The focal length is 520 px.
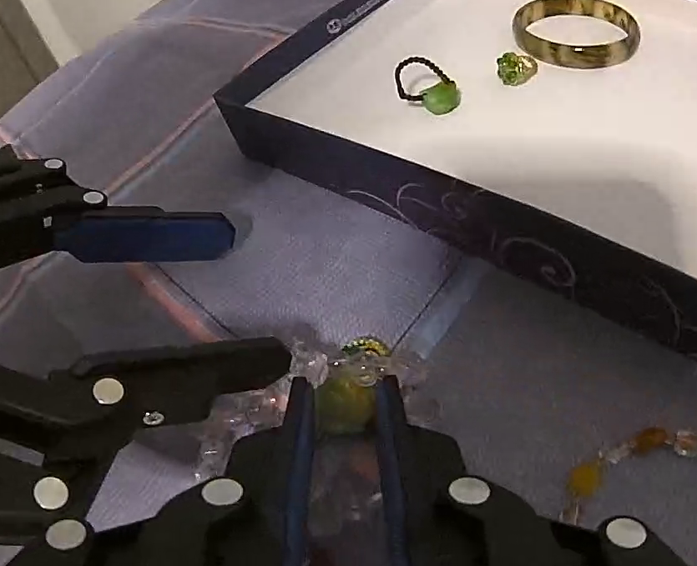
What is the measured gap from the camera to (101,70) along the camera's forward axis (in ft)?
1.091

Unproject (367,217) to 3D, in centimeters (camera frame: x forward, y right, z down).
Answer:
(17.5, 0.7, -2.3)

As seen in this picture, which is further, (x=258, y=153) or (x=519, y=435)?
(x=258, y=153)

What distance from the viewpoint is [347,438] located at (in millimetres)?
130

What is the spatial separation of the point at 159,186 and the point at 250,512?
0.181 metres

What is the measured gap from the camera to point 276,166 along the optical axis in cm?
20.0

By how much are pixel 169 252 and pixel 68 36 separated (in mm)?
1355

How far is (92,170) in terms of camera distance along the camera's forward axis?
0.249 m

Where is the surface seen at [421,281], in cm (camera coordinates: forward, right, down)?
(15.3, 2.2, 0.0)

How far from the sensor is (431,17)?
0.247m

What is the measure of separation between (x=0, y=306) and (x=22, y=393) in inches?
5.68

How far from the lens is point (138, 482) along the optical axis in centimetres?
13.4

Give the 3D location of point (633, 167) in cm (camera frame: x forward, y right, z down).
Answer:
(15.3, 9.8, -3.9)

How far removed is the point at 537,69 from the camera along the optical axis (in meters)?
0.195

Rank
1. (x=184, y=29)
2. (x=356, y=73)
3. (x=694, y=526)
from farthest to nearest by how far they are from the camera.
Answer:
1. (x=184, y=29)
2. (x=356, y=73)
3. (x=694, y=526)

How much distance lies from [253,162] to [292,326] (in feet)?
0.287

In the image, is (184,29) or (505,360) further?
(184,29)

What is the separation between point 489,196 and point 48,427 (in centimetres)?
11.6

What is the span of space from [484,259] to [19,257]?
14.8 cm

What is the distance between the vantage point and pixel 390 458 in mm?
92

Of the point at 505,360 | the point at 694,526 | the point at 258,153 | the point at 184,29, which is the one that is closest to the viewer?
the point at 694,526

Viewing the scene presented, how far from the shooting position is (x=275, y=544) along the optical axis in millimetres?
69

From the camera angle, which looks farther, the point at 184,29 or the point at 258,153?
the point at 184,29
